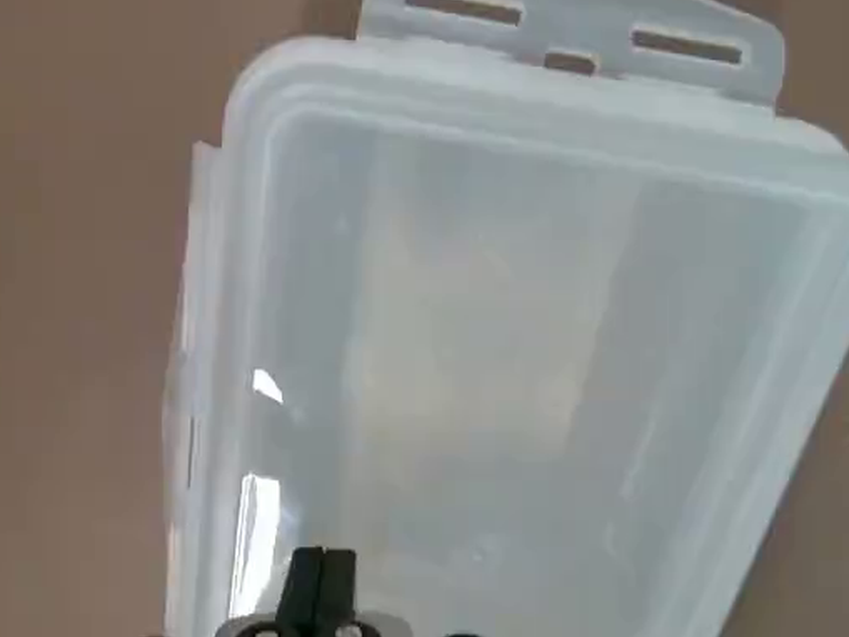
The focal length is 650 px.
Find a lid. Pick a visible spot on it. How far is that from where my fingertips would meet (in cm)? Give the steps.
Where the fingertips would meet: pixel (328, 576), depth ~ 15.6 cm
Lid: pixel (479, 331), depth ~ 25.2 cm
Ahead = object depth - fingertip depth = 25.2 - 15.6 = 9.6 cm
Right of the fingertips ~ 5.3 cm
Down from the fingertips ~ -6.2 cm
Straight-line distance = sqrt(ahead**2 + right**2 + down**2) = sqrt(9.6**2 + 5.3**2 + (-6.2)**2) = 12.6 cm
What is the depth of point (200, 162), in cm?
25.5
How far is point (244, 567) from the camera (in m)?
0.264
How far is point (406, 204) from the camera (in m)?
0.231
